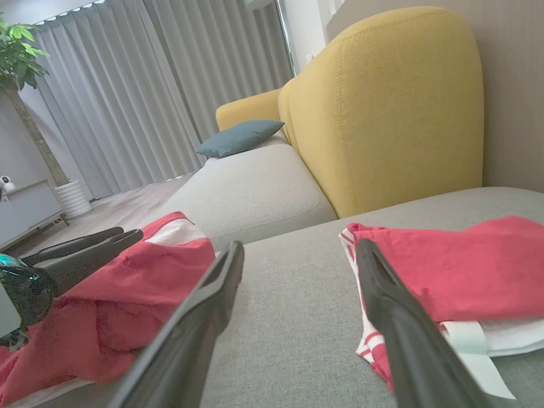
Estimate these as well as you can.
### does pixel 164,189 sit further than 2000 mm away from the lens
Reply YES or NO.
YES.

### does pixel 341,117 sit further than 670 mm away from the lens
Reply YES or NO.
NO.

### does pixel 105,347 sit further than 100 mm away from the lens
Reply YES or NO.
YES.

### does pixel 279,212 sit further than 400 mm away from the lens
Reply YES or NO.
YES.

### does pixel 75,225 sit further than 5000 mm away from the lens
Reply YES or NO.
NO.

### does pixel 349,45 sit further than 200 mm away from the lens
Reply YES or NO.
YES.

